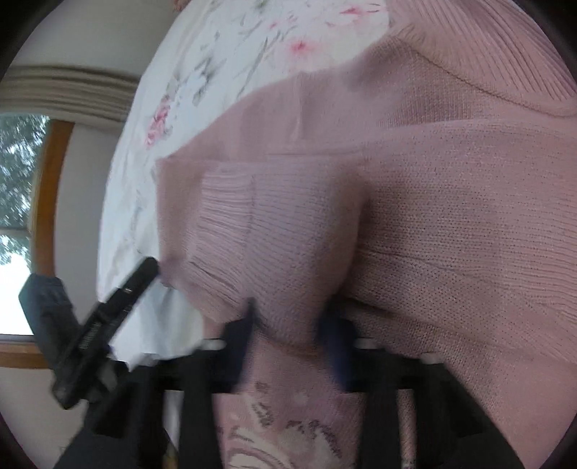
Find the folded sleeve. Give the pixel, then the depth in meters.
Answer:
(289, 253), 0.096 meters

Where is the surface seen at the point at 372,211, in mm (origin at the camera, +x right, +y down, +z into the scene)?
(40, -16, 98)

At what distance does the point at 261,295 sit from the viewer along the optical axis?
0.106 m

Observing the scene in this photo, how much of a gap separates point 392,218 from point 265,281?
0.067 meters

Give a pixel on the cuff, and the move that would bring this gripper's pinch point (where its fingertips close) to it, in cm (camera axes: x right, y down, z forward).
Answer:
(231,202), offset (-3.8, -6.3, 0.7)

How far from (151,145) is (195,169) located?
23.5cm

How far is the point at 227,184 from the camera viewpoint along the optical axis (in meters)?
0.140

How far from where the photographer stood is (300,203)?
0.308ft

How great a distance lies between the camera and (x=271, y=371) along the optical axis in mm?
129

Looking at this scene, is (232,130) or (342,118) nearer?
(342,118)

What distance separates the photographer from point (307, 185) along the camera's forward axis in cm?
9.2

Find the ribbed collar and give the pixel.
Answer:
[505, 54]

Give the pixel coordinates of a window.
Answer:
(18, 217)

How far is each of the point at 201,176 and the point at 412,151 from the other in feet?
0.478

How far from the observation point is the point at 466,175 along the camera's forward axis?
70 mm

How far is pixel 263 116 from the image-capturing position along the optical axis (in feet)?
0.457

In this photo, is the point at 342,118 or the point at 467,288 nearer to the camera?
the point at 467,288

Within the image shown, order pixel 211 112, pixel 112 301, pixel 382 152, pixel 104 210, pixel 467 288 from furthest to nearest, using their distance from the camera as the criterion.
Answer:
pixel 104 210 → pixel 211 112 → pixel 112 301 → pixel 382 152 → pixel 467 288

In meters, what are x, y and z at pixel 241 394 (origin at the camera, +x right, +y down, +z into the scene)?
(-0.038, 0.120, 0.143)

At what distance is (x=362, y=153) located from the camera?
101mm

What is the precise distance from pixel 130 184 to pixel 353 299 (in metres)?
0.429
